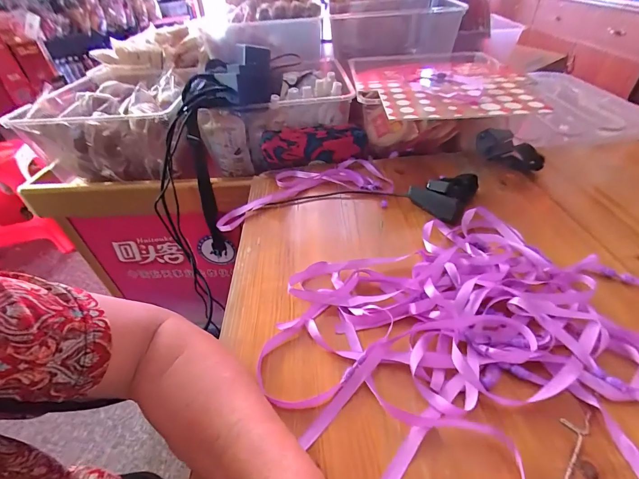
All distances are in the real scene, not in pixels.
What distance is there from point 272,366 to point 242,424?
9.8 cm

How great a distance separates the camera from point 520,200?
0.459 m

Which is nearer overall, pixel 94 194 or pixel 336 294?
pixel 336 294

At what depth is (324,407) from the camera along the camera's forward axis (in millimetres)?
260

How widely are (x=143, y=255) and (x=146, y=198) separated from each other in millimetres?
174

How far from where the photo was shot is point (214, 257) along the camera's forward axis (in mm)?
744

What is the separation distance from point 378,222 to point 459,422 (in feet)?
0.878

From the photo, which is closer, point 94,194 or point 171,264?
point 94,194

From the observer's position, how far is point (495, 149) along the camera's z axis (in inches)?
20.40

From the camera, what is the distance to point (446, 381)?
0.859ft

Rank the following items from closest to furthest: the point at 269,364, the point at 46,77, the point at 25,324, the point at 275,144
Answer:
the point at 25,324 < the point at 269,364 < the point at 275,144 < the point at 46,77

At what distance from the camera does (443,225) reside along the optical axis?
1.323ft

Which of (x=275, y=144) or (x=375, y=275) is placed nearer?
(x=375, y=275)

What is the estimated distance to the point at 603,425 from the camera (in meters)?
0.233

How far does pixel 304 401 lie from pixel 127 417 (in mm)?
994

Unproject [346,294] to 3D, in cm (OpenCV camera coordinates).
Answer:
(2.8, 5.7, 33.1)

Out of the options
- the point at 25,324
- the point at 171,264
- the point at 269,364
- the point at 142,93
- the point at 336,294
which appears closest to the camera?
the point at 25,324

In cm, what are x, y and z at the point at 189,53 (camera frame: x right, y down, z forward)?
(-32.5, -46.6, 80.6)

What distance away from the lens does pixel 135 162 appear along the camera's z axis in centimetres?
65.2

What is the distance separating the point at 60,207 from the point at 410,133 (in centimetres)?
71.4

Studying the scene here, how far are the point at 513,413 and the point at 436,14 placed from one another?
3.010 ft

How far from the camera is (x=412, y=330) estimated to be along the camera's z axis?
0.291 meters

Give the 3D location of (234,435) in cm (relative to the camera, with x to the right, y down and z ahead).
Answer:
(-5.1, 11.8, 19.4)
